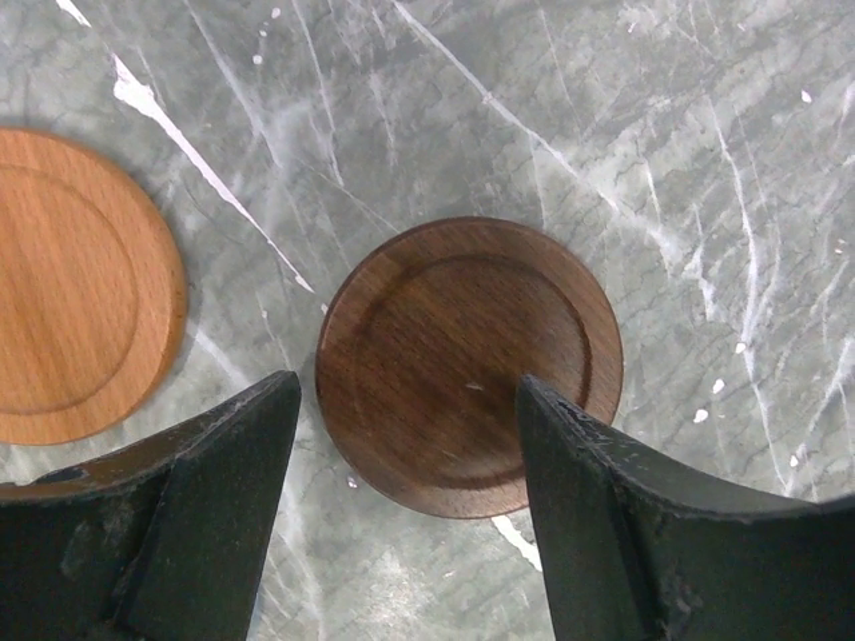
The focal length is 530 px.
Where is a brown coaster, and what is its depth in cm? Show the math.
Location: (464, 306)
Endpoints: (357, 470), (572, 255)
Size in pixels = sqrt((572 - 357)**2 + (470 - 255)**2) = 304 px
Real size ~ 8.9 cm
Distance = focal length * real size / size in pixels = 530 * 8.9 / 304 = 15.5 cm
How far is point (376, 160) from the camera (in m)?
0.15
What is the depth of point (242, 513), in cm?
10.8
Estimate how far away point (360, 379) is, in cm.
15.2
